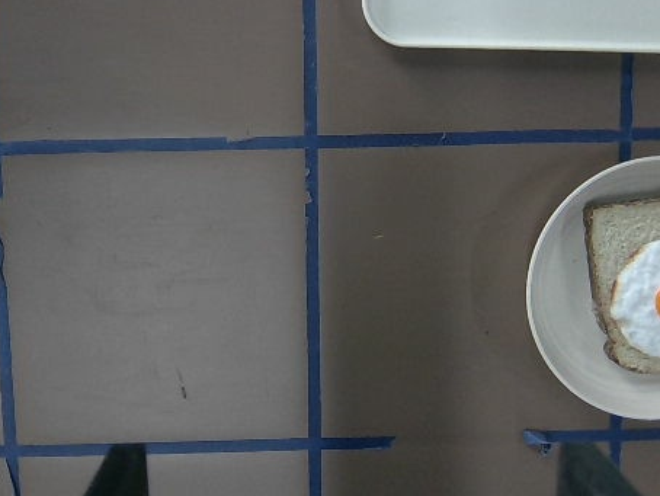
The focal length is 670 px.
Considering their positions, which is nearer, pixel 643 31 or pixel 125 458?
pixel 125 458

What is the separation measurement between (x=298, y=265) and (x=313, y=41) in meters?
0.171

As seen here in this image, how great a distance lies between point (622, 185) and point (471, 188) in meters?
0.112

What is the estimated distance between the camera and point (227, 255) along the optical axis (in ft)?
1.701

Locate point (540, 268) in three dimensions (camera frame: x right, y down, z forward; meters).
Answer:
(0.159, 0.015, 0.521)

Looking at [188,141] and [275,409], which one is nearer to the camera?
[188,141]

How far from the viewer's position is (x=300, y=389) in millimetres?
538

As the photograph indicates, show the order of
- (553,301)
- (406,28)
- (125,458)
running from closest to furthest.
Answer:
(125,458), (406,28), (553,301)

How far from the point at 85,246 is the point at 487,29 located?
0.348 metres

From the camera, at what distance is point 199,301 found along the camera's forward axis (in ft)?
1.715

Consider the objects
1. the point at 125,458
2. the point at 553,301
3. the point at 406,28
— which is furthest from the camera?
the point at 553,301

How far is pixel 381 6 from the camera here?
0.495 metres

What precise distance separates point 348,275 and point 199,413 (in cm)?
16.1

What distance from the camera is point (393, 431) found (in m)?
0.548

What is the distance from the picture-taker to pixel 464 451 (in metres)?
0.554

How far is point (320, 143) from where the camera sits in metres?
0.510

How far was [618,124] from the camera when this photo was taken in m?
0.522

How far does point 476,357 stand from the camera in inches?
21.38

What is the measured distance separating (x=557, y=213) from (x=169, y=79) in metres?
0.304

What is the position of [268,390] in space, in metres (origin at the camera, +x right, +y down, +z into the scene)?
(-0.049, 0.113, 0.537)

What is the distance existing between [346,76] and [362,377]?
235mm

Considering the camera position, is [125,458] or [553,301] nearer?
[125,458]

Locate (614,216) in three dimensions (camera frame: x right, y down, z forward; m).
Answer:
(0.212, -0.024, 0.512)
